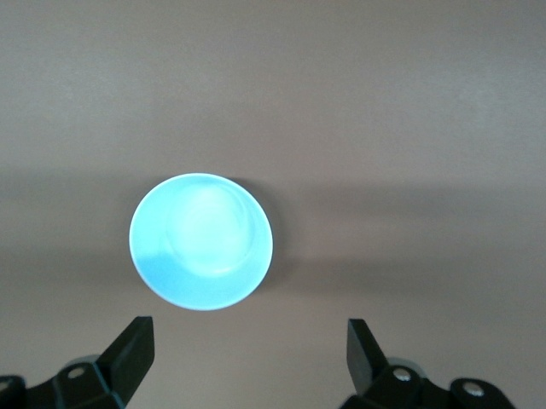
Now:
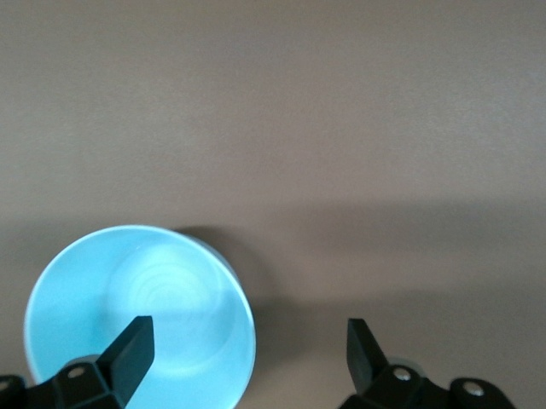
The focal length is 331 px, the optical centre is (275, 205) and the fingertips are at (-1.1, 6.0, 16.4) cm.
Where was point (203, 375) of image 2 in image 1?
[232, 273]
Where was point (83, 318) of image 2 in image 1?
[156, 238]
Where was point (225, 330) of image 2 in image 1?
[248, 245]
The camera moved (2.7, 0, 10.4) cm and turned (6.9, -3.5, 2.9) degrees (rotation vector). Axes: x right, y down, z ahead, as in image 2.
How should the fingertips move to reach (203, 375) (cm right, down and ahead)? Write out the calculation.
Same point in image 1: (232, 273)
Lens distortion: small
Corrected for the turn = (232, 273) rotated by (-6.9, 3.5, -2.9) degrees = (256, 317)
Parallax in y = 317 − 375 = -58 px
Pixels from centre = 317 − 205 = 112 px
Depth = (focal length × move down − pixels from centre × move ahead) / parallax = (331 × 0 − 112 × 10.4) / (-58) = (0 − 1164.8) / (-58) = -1164.8 / (-58) = 20.1 cm
Right of the camera = (x − centre x) × depth / focal length = (203 − 275) × 20.1 / 331 = -4.4 cm
Down from the camera = (y − centre y) × depth / focal length = (375 − 205) × 20.1 / 331 = 10.3 cm
Offset = (right, down, depth) − fingertips = (-4.4, 10.3, 20.1) − (-1.1, 6.0, 16.4) = (-3.3, 4.3, 3.7) cm
Would closing now pinch that exact spot? no
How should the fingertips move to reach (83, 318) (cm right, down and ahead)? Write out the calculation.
Same point in image 1: (156, 238)
Lens distortion: small
Corrected for the turn = (156, 238) rotated by (-6.9, 3.5, -2.9) degrees = (179, 283)
Parallax in x = 179 − 83 = 96 px
Pixels from centre = 179 − 275 = -96 px
Depth = (focal length × move right − pixels from centre × move ahead) / parallax = (331 × 2.7 − (-96) × 10.4) / 96 = (893.7 − (-998.4)) / 96 = 1892.1 / 96 = 19.7 cm
Right of the camera ≈ -11.6 cm
Down from the camera ≈ 6.8 cm
Offset = (right, down, depth) − fingertips = (-11.6, 6.8, 19.7) − (-1.1, 6.0, 16.4) = (-10.5, 0.8, 3.3) cm
Would closing now pinch that exact spot? no
